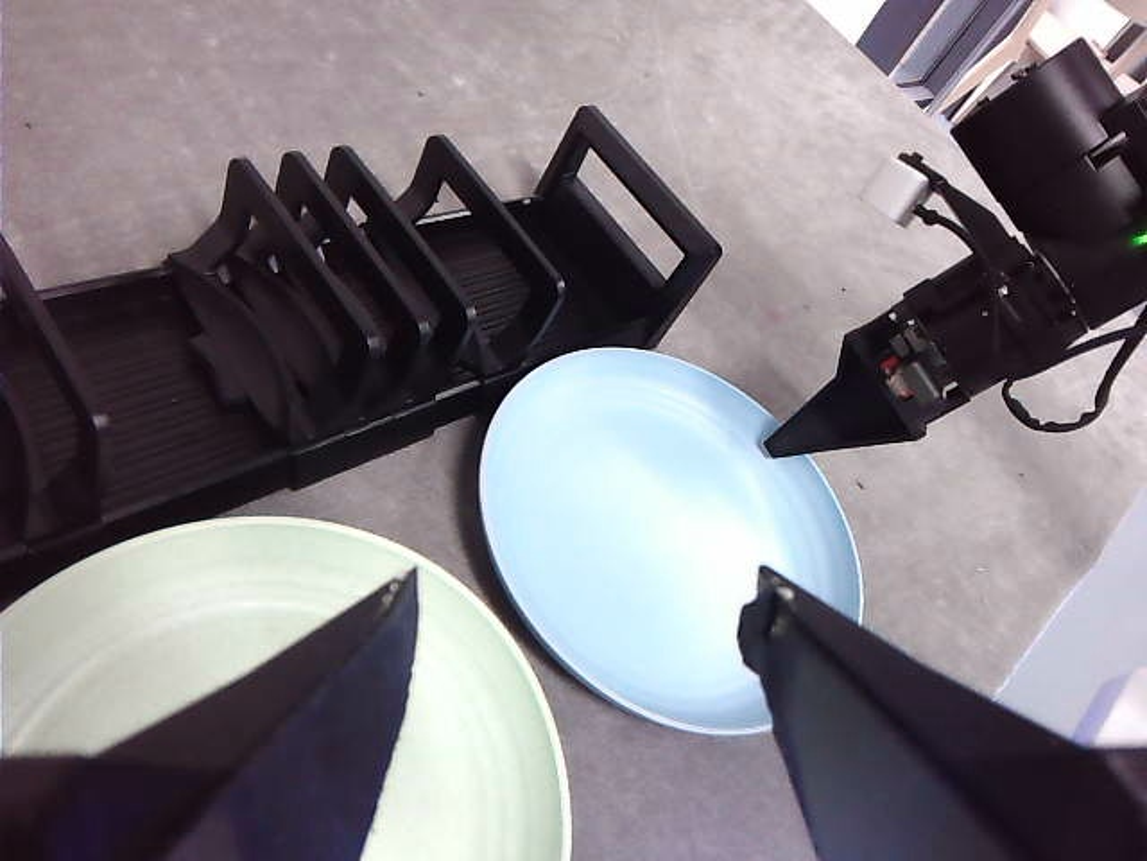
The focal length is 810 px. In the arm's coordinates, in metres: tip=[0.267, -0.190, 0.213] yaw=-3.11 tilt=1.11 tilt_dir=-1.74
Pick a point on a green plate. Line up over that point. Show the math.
Green plate: at (198, 619)
Spot straight below the gripper: below the image
Error right in the image ≈ -0.073 m
Error up in the image ≈ 0.081 m
Image right, in the arm's axes = (cos(yaw), sin(yaw)) = (cos(-3.11), sin(-3.11)) = (-1.000, -0.032)
Image up, in the arm's axes = (-sin(yaw), cos(yaw)) = (0.032, -1.000)
Move = error right × image right + error up × image up = -0.073 × (-1.000, -0.032) + 0.081 × (0.032, -1.000) = (0.076, -0.079) m
Target = tip + move = (0.267, -0.190) + (0.076, -0.079) = (0.343, -0.269) m
Length of the move = √(0.076² + (-0.079)²) = 0.110 m
Lined up to begin with (within 0.02 m)? 0.110 ≥ 0.02, so no
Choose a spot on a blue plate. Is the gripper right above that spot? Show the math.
Blue plate: at (664, 521)
Spot straight below the gripper: below the image
Error right in the image ≈ 0.117 m
Error up in the image ≈ 0.172 m
Image right, in the arm's axes = (cos(yaw), sin(yaw)) = (cos(-3.11), sin(-3.11)) = (-1.000, -0.032)
Image up, in the arm's axes = (-sin(yaw), cos(yaw)) = (0.032, -1.000)
Move = error right × image right + error up × image up = 0.117 × (-1.000, -0.032) + 0.172 × (0.032, -1.000) = (-0.111, -0.176) m
Target = tip + move = (0.267, -0.190) + (-0.111, -0.176) = (0.156, -0.366) m
Length of the move = √((-0.111)² + (-0.176)²) = 0.208 m
Lined up (within 0.02 m)? 0.208 ≥ 0.02, so no
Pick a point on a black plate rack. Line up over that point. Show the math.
Black plate rack: at (271, 339)
Spot straight below the gripper: below the image
Error right in the image ≈ -0.079 m
Error up in the image ≈ 0.201 m
Image right, in the arm's axes = (cos(yaw), sin(yaw)) = (cos(-3.11), sin(-3.11)) = (-1.000, -0.032)
Image up, in the arm's axes = (-sin(yaw), cos(yaw)) = (0.032, -1.000)
Move = error right × image right + error up × image up = -0.079 × (-1.000, -0.032) + 0.201 × (0.032, -1.000) = (0.085, -0.198) m
Target = tip + move = (0.267, -0.190) + (0.085, -0.198) = (0.352, -0.388) m
Length of the move = √(0.085² + (-0.198)²) = 0.215 m
Lined up to begin with (within 0.02 m)? 0.215 ≥ 0.02, so no
